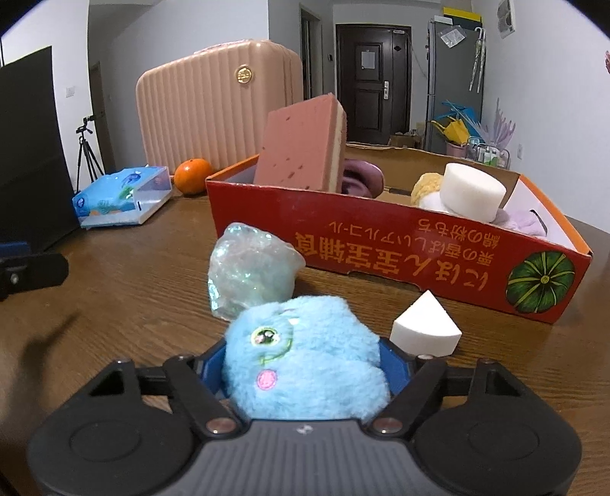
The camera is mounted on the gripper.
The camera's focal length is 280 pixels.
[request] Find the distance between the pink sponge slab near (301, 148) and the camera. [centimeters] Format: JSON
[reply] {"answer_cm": 21.3}
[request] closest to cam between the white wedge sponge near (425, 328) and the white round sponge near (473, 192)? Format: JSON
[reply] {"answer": "white wedge sponge"}
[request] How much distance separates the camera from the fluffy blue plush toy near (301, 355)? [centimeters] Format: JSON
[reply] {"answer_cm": 11.3}
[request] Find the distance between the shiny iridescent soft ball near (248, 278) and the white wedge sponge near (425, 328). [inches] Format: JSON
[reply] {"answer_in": 4.3}
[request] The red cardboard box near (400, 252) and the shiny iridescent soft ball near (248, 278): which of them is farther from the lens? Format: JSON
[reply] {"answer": "red cardboard box"}
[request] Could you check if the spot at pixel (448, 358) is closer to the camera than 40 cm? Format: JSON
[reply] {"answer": true}
